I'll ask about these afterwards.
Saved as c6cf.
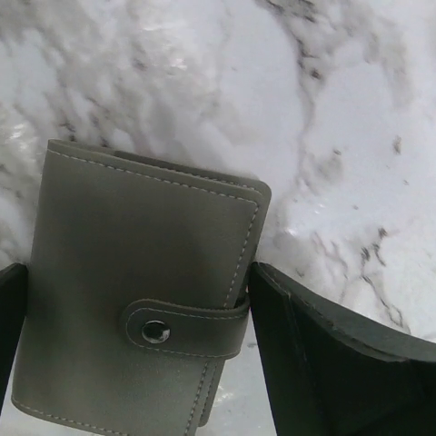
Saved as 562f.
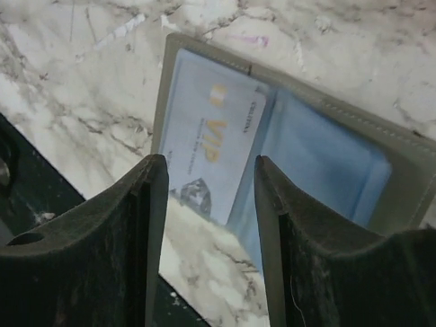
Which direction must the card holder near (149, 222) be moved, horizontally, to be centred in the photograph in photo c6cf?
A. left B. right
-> B
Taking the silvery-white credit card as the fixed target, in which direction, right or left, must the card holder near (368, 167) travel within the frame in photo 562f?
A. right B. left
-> B
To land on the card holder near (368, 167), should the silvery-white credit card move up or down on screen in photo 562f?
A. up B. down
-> B
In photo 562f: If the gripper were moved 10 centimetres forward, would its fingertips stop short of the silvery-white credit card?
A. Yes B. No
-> B
